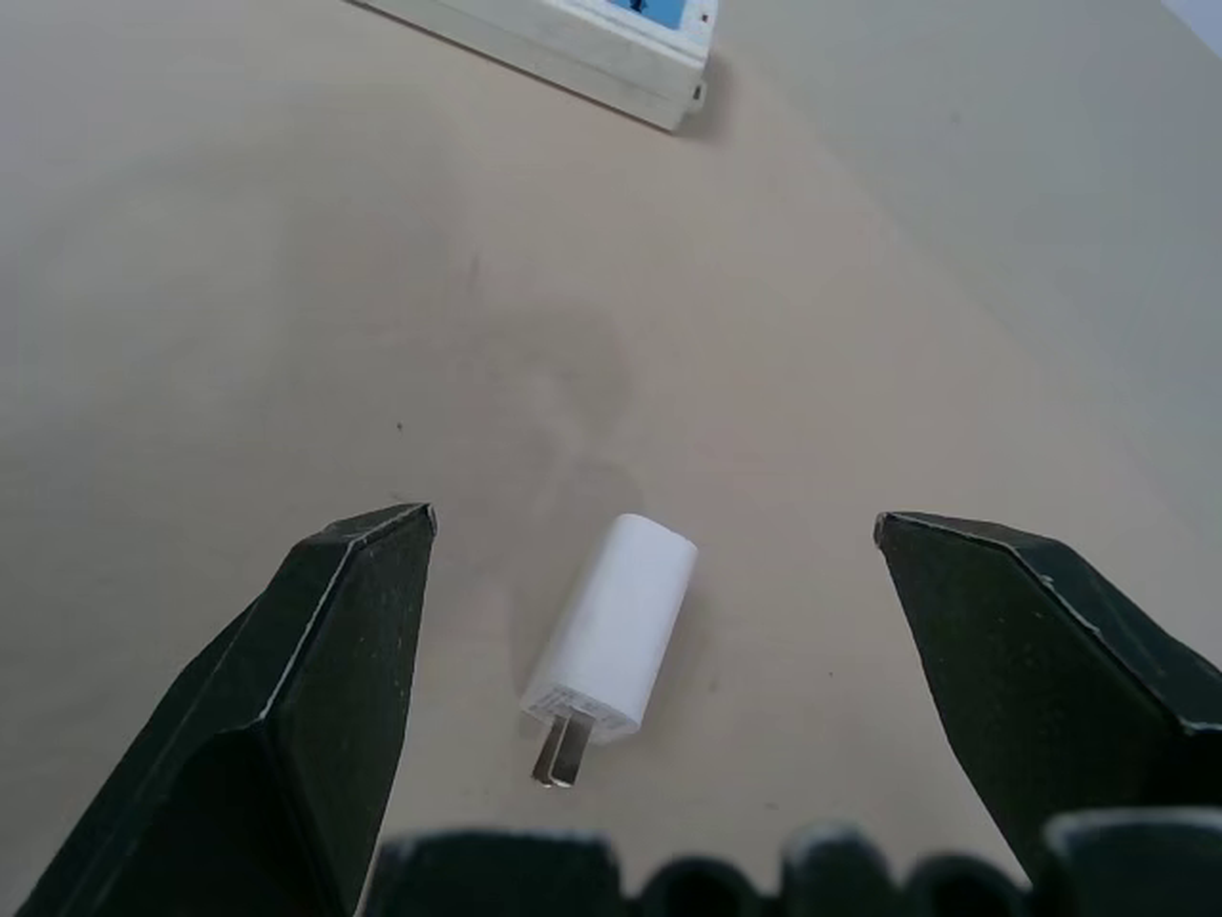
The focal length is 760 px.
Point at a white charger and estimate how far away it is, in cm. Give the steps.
Pixel: (596, 673)
Opposite edges: (545, 784), (668, 529)
Apparent span = √((668 - 545)² + (784 - 529)²) = 283 px
True span ≈ 6.4 cm
Depth = focal length · true span / apparent span = 760 · 6.4 / 283 = 17.2 cm
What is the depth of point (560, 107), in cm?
27.8
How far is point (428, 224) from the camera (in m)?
0.236
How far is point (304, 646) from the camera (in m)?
0.063
